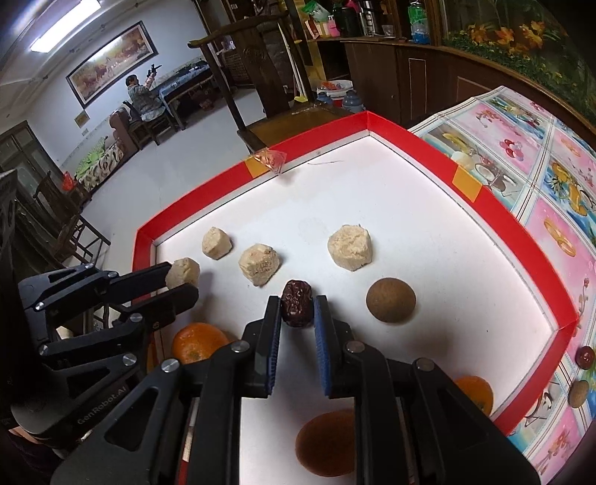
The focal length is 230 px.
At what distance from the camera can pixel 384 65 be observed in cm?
96.4

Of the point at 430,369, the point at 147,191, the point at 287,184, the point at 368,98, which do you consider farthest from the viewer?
the point at 147,191

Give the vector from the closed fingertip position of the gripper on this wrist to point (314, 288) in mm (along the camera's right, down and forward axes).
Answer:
(10, -10, 9)

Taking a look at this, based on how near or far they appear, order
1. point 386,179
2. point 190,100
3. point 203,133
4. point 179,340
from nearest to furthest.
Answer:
point 179,340, point 386,179, point 203,133, point 190,100

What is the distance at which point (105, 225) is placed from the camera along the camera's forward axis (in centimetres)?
200.4

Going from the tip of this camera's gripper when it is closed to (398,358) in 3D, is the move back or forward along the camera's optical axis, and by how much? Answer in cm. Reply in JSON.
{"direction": "back", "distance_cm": 2.7}

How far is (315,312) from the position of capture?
0.11 meters

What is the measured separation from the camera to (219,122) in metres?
2.54

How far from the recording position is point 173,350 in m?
0.11

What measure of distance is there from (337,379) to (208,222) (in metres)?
0.17

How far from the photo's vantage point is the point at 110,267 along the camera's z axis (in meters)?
1.52

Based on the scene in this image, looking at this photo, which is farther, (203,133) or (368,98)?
(203,133)

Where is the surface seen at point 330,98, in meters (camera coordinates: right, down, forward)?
(0.246, -1.039, 1.372)

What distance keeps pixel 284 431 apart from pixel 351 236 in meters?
0.12

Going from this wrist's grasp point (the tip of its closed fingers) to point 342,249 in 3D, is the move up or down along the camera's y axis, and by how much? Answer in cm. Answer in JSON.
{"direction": "up", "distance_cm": 3.4}

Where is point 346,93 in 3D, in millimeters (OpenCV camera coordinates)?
(354, -1070, 1325)

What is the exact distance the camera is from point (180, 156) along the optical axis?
7.427ft

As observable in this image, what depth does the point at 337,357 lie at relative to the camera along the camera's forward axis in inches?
2.92

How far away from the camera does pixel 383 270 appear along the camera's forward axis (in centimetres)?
13.4

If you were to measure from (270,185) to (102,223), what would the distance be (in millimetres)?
3031

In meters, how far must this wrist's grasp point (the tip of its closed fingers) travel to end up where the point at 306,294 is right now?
0.01

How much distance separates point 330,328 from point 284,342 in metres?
0.04

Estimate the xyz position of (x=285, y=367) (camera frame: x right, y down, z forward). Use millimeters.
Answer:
(-5, 67, 115)

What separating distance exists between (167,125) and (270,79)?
3.20 metres

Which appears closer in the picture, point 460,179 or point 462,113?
point 460,179

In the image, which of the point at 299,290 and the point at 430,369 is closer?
the point at 430,369

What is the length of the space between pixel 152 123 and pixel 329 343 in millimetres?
4080
